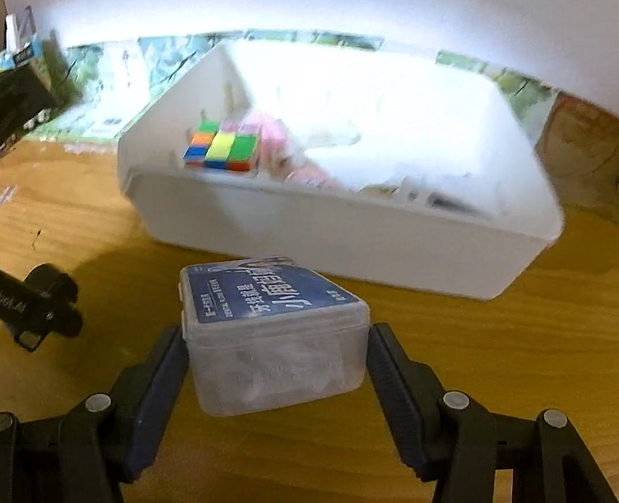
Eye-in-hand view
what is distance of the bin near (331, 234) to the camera 22.1 cm.
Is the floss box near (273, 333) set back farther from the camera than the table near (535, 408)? No.
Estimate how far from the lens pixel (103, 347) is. 21.2 cm.
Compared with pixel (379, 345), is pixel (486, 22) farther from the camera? Yes.
